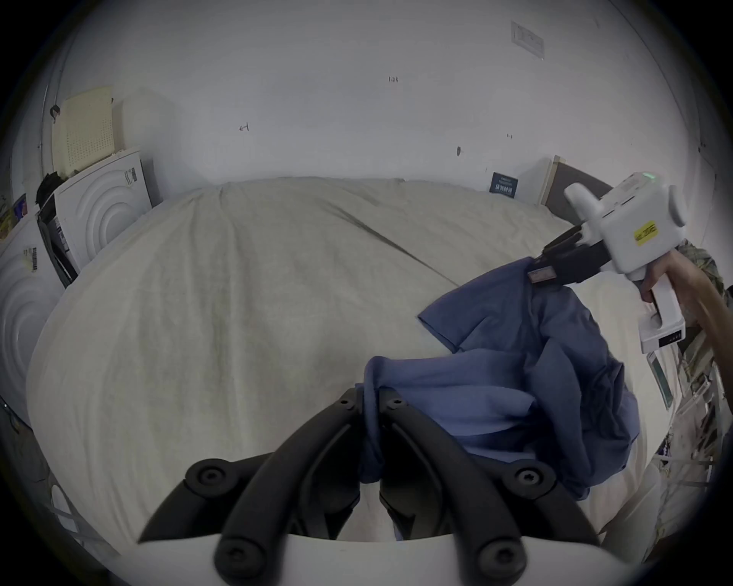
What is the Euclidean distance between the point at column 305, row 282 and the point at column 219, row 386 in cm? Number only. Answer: 17.2
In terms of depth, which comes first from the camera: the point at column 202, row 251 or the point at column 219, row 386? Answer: point at column 219, row 386
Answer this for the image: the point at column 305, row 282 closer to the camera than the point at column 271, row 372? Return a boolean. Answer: false
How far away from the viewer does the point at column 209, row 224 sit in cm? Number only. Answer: 42.6
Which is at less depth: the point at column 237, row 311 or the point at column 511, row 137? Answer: point at column 237, row 311
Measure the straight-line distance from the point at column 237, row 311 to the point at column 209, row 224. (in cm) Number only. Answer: 34.4
